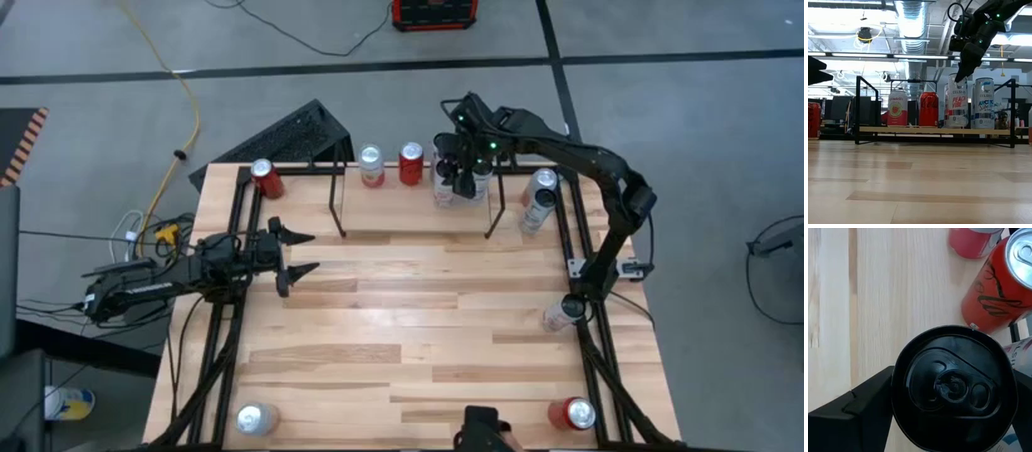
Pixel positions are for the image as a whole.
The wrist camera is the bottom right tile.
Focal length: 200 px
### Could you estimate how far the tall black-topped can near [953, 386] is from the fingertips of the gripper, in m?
0.02

